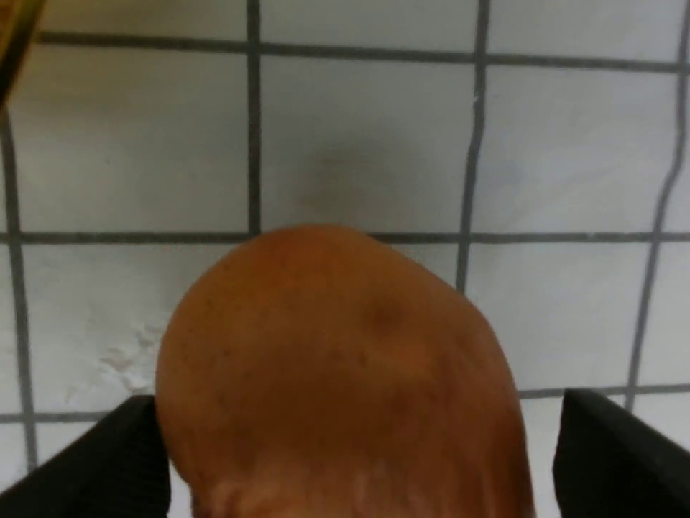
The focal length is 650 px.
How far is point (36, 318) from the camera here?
140 millimetres

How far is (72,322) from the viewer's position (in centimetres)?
14.2

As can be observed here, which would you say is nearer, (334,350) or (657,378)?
(334,350)

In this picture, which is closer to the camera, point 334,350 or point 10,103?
point 334,350

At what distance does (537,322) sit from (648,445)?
0.256 feet

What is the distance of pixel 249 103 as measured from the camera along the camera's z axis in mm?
141

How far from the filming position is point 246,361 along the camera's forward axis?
0.09m

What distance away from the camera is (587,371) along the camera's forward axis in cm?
17.6

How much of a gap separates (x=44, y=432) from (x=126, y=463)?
0.06 metres

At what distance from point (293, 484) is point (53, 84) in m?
0.09

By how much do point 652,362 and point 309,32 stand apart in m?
0.13

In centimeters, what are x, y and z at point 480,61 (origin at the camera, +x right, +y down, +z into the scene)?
(3.1, -4.5, 15.0)

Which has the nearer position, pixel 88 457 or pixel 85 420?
pixel 88 457

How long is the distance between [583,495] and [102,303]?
10.3 centimetres

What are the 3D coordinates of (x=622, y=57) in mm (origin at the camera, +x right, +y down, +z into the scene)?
(66, -48, 158)

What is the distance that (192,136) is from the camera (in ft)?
0.46

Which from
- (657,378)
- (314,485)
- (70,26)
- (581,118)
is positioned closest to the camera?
(314,485)

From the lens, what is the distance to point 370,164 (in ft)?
0.49

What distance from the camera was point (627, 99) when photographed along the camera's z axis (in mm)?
161

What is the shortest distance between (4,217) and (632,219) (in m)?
0.15

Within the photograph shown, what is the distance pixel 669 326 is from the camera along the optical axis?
17.9 cm

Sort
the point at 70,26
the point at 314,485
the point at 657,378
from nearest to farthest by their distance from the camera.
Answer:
the point at 314,485, the point at 70,26, the point at 657,378

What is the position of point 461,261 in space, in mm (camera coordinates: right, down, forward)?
(29, 1, 160)
